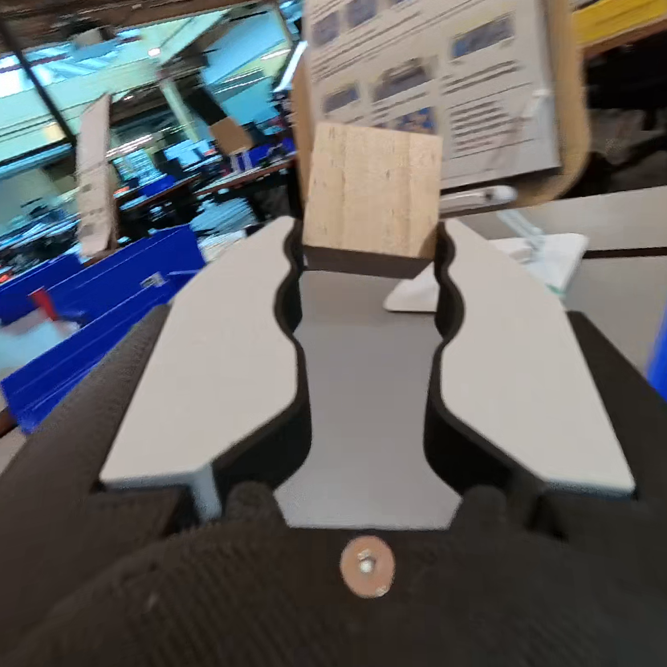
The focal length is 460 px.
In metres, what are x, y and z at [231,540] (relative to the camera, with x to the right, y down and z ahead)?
(-0.011, 0.022, 0.059)

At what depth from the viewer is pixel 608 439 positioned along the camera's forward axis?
0.070m

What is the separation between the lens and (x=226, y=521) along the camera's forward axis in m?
0.067

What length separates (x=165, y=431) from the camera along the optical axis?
7.5 cm

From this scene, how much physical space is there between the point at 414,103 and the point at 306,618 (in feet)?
1.477

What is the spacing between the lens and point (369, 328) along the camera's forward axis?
578 mm

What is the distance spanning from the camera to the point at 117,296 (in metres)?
0.993

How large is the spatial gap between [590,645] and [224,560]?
0.038m

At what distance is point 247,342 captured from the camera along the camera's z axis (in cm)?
8.8

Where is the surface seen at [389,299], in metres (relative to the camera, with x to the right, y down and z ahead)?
(0.077, -0.054, 0.609)

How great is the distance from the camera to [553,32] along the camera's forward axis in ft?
1.034

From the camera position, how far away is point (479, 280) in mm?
100

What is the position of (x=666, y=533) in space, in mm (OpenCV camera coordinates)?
(42, 24, 60)

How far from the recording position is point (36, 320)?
1.424 meters
